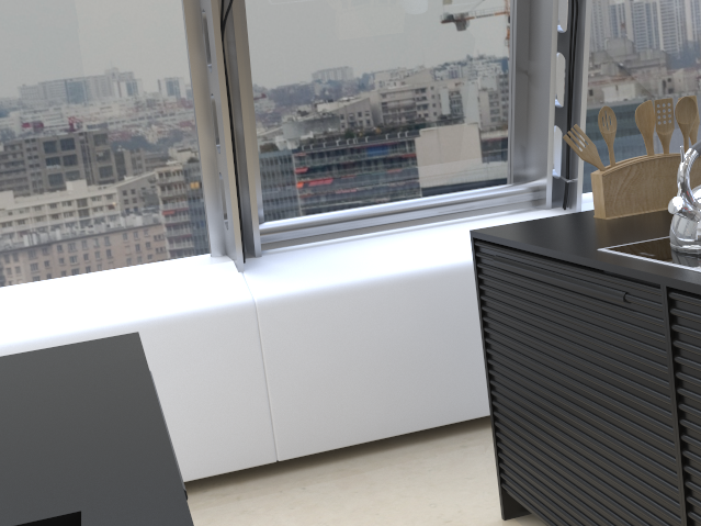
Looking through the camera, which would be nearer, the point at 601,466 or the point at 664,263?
the point at 664,263

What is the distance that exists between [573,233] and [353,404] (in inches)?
50.7

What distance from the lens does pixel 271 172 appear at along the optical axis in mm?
3724

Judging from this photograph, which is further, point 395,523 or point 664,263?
point 395,523

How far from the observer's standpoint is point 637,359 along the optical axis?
1.97 m

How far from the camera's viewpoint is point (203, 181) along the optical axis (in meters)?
3.63

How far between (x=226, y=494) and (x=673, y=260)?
6.28 feet

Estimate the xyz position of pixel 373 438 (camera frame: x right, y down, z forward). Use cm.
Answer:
(8, 63, 350)

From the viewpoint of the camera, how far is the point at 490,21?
3735 millimetres

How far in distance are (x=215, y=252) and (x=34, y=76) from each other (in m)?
0.93

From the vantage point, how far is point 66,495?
1095 millimetres

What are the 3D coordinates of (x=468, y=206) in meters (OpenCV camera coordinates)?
(0.47, -0.22, 3.86)

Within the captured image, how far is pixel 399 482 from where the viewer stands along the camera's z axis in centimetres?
323

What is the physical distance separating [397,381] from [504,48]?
4.50ft

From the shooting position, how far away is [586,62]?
358 cm

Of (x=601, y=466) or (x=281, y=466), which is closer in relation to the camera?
(x=601, y=466)

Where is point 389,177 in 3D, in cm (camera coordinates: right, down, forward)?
(16, -34, 388)

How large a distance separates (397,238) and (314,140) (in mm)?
496

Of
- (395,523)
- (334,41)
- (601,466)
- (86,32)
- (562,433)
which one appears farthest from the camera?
(334,41)

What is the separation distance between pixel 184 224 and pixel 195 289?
1.30 ft

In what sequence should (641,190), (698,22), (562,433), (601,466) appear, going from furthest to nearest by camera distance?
1. (698,22)
2. (641,190)
3. (562,433)
4. (601,466)

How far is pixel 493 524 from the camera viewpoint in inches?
112

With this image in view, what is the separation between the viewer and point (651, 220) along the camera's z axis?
8.20 feet
